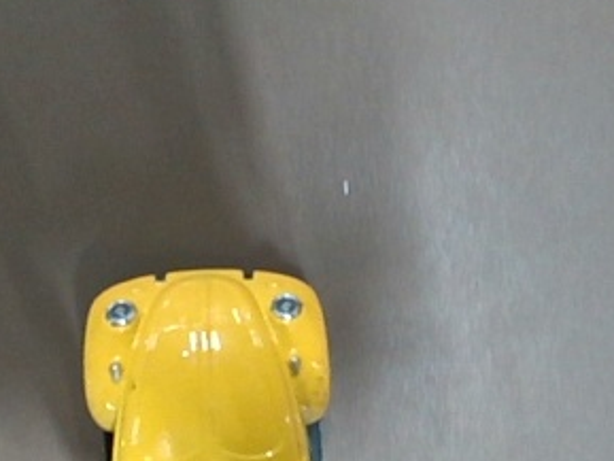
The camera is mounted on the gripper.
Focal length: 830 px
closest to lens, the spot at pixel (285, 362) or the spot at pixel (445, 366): the spot at pixel (285, 362)
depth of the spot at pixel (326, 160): 155 millimetres
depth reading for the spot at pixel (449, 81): 153 millimetres
